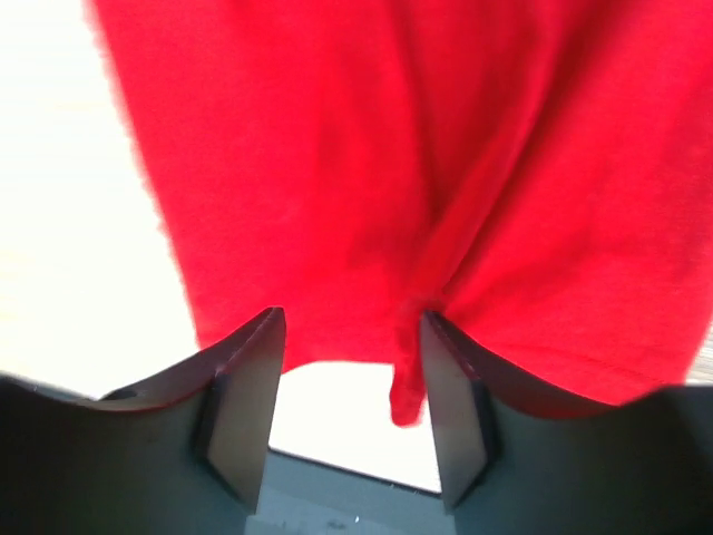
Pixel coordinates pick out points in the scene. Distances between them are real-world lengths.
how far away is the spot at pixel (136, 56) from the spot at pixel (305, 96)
roughly 7.0 cm
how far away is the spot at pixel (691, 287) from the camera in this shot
roughly 15.4 cm
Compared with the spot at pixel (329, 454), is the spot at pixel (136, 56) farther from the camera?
no
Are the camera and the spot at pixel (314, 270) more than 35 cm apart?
no
